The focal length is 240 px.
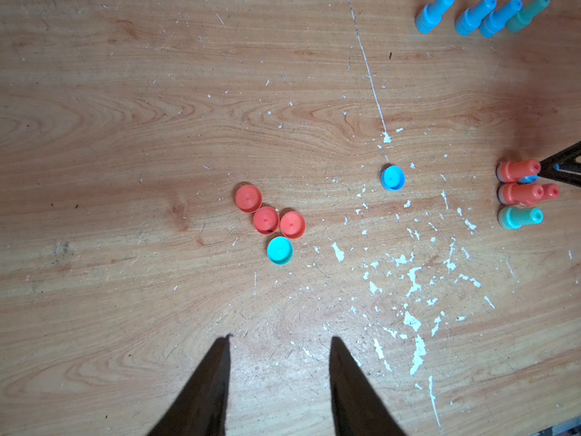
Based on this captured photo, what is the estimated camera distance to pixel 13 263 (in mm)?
193

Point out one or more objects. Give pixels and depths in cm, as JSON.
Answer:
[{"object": "table", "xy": [75, 113], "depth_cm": 21.3}]

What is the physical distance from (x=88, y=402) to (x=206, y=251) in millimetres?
150

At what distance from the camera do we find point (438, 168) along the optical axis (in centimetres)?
30.7

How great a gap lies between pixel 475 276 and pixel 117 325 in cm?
38.5

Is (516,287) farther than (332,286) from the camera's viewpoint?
Yes

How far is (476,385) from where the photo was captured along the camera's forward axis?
29.4 centimetres

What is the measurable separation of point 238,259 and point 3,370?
0.205 metres

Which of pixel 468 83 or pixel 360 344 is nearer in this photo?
pixel 360 344

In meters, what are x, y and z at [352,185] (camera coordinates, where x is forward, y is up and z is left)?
(0.277, 0.034, -0.068)

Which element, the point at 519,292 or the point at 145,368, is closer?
the point at 145,368

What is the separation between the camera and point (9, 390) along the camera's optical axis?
0.187 m

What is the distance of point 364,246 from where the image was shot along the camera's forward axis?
274mm

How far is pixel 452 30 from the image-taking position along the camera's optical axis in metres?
0.332

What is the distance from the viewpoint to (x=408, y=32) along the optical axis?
0.314 metres

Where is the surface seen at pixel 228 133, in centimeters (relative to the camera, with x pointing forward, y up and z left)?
(24.7, 8.2, 6.5)

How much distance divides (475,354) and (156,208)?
0.380m

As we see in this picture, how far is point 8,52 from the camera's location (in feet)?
0.667
